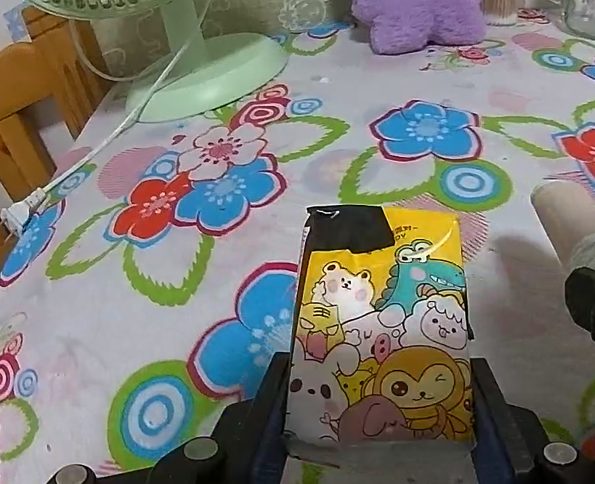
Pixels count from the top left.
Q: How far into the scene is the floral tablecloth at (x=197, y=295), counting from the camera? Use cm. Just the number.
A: 22.4
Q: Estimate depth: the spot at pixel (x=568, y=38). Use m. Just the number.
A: 0.388
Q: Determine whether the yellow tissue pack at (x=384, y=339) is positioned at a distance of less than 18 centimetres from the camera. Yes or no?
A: Yes
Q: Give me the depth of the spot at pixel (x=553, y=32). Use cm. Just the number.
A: 40.4
